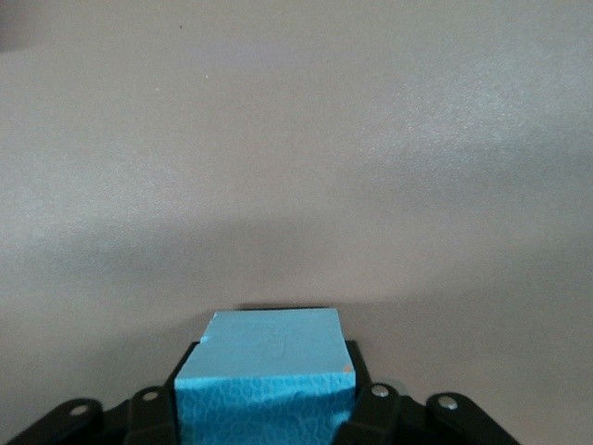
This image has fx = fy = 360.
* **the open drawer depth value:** can't see any open drawer
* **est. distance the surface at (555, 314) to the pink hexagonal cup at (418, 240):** pink hexagonal cup not found
* **light blue block pixel:** (264, 375)
